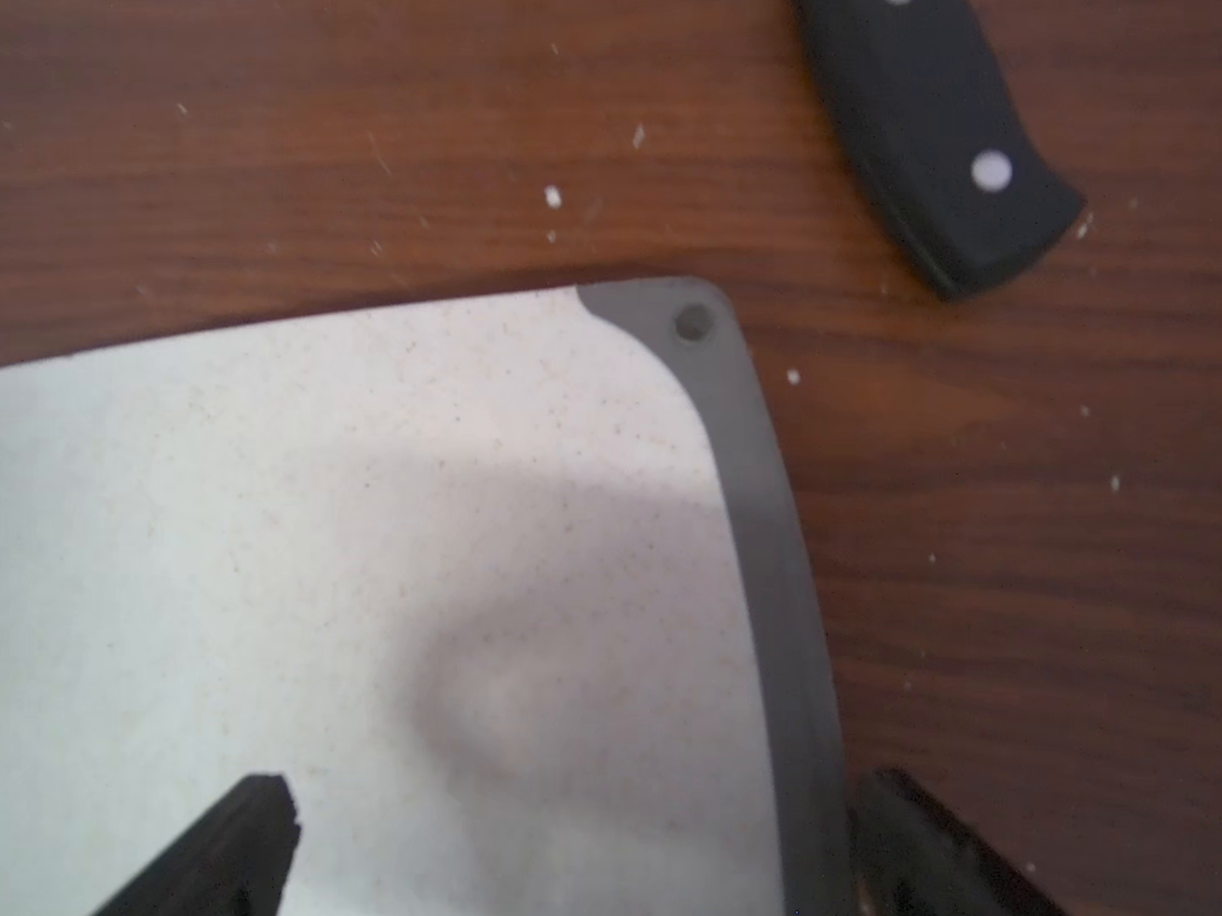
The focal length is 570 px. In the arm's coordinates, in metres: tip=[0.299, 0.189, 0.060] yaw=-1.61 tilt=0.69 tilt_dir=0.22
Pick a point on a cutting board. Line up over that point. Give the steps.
Cutting board: pixel (406, 555)
Spot straight below the gripper: (592, 727)
Gap right in the image ≈ -0.047 m
Gap up in the image ≈ 0.037 m
Image right, in the arm's axes = (cos(yaw), sin(yaw)) = (cos(-1.61), sin(-1.61)) = (-0.039, -0.999)
Image up, in the arm's axes = (-sin(yaw), cos(yaw)) = (0.999, -0.039)
Move = gap right × image right + gap up × image up = -0.047 × (-0.039, -0.999) + 0.037 × (0.999, -0.039) = (0.039, 0.046) m
Target = tip + move = (0.299, 0.189) + (0.039, 0.046) = (0.338, 0.235) m
Distance to move = √(0.039² + 0.046²) = 0.060 m
Lined up to begin with (within 0.02 m)? 0.060 ≥ 0.02, so no
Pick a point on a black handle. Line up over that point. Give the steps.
Black handle: pixel (975, 204)
Spot straight below the gripper: (592, 727)
Gap right in the image ≈ 0.088 m
Gap up in the image ≈ 0.108 m
Image right, in the arm's axes = (cos(yaw), sin(yaw)) = (cos(-1.61), sin(-1.61)) = (-0.039, -0.999)
Image up, in the arm's axes = (-sin(yaw), cos(yaw)) = (0.999, -0.039)
Move = gap right × image right + gap up × image up = 0.088 × (-0.039, -0.999) + 0.108 × (0.999, -0.039) = (0.104, -0.092) m
Target = tip + move = (0.299, 0.189) + (0.104, -0.092) = (0.403, 0.097) m
Distance to move = √(0.104² + (-0.092)²) = 0.139 m
Lined up to begin with (within 0.02 m)? 0.139 ≥ 0.02, so no
